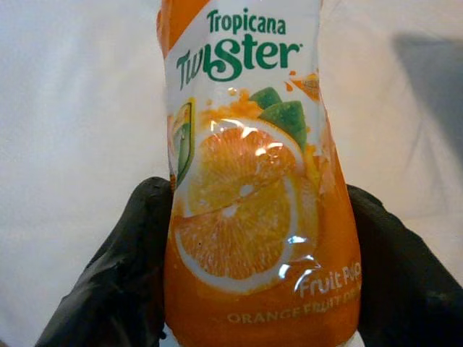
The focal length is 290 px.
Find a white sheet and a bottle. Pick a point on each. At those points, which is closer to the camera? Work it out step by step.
White sheet: at (82, 123), depth ≈ 13.2 cm
Bottle: at (262, 269), depth ≈ 6.0 cm
Comparison: 6.0 < 13.2
Answer: bottle
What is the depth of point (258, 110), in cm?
6.8
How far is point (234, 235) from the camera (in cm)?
6.2
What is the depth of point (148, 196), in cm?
7.7
